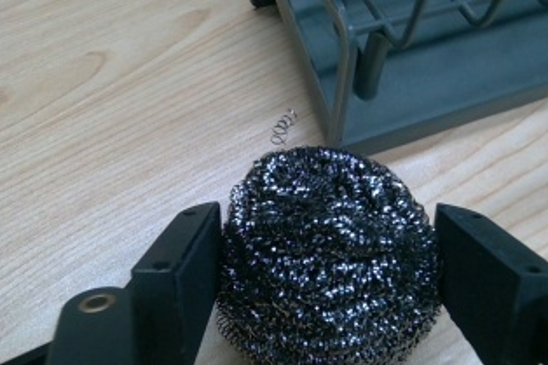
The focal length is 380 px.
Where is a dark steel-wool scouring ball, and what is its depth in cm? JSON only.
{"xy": [328, 304], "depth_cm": 7.3}
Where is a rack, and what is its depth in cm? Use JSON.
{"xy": [419, 65], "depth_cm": 14.0}
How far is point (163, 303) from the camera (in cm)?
6.7
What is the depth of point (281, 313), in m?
0.074
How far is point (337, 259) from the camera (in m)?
0.075
